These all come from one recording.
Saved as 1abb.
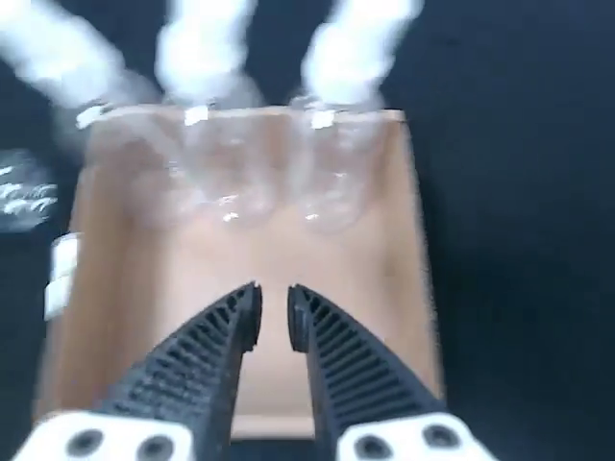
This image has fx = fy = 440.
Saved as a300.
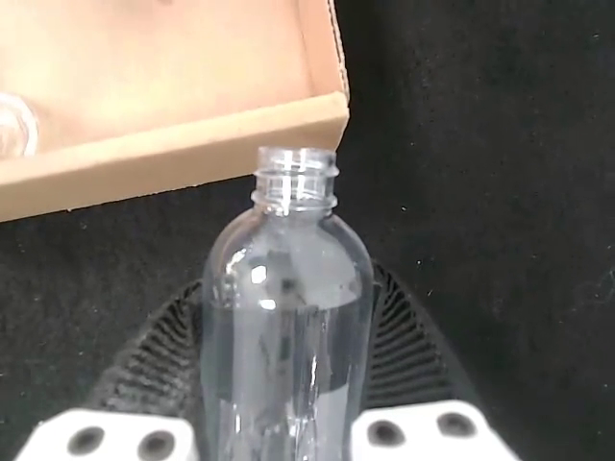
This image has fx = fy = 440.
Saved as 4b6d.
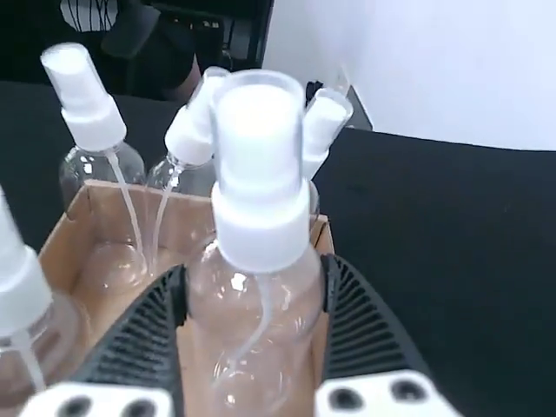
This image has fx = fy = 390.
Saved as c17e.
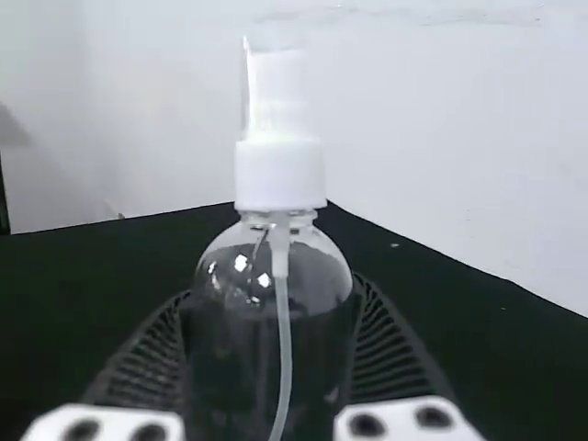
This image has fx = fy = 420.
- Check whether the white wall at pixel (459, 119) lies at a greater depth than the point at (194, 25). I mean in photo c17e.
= no
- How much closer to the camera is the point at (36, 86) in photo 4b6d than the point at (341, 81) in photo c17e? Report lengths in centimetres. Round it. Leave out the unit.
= 13
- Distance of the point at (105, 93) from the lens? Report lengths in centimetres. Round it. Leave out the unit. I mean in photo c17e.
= 102
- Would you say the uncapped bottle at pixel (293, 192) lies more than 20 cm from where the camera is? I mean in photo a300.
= no
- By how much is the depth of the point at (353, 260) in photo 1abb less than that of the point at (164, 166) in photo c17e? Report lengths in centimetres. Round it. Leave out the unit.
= 66
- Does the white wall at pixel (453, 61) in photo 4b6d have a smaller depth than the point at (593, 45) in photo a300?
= no
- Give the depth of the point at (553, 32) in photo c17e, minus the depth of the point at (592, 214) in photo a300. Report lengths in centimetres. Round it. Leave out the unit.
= 18
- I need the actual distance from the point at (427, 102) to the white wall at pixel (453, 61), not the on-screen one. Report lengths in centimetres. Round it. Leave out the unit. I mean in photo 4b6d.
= 10
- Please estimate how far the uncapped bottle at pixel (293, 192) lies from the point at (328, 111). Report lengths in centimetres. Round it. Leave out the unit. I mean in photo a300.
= 3
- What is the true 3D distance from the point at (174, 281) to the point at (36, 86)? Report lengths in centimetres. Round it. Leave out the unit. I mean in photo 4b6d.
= 34
